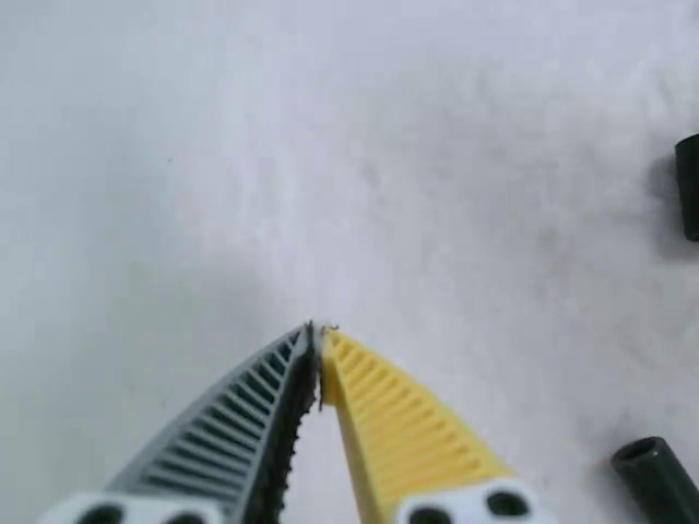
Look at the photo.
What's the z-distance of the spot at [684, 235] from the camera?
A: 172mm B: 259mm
A
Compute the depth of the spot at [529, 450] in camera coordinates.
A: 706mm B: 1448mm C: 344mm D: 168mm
D
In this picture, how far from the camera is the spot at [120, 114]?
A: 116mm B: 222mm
B
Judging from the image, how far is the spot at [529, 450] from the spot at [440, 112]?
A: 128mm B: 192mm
A
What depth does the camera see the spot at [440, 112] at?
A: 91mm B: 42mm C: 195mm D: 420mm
C
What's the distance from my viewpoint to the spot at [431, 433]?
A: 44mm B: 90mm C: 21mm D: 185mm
B
